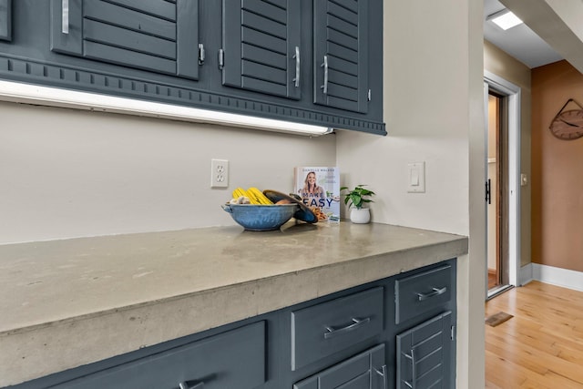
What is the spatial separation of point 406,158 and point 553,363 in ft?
5.53

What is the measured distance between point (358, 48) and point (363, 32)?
0.09m

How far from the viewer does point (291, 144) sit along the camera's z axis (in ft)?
4.84

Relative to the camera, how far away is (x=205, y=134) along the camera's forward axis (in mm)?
1206

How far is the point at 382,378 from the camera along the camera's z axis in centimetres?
79

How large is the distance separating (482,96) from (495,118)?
8.63ft

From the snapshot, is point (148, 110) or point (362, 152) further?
point (362, 152)

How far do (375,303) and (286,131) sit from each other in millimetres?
927

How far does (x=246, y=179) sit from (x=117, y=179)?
0.51 m

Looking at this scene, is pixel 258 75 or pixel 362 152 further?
pixel 362 152

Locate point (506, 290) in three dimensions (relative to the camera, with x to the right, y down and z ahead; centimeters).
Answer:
(220, 98, 297)

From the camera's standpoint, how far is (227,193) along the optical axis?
1.26m

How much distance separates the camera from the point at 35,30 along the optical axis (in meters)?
0.68

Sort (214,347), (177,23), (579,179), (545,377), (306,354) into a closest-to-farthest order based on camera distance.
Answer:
(214,347) < (306,354) < (177,23) < (545,377) < (579,179)

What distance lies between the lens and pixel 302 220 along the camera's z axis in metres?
1.32

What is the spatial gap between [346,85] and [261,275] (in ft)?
3.20

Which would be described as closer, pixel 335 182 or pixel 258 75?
pixel 258 75

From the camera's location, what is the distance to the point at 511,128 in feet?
10.1

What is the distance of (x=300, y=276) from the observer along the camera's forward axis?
609 millimetres

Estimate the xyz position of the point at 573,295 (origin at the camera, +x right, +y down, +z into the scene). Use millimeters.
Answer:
(2751, 987, 2826)

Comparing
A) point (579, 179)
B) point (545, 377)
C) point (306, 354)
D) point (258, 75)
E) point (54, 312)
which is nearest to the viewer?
point (54, 312)

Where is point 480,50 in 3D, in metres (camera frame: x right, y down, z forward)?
(0.75, -0.57, 1.14)

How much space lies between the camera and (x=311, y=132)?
1.46 meters
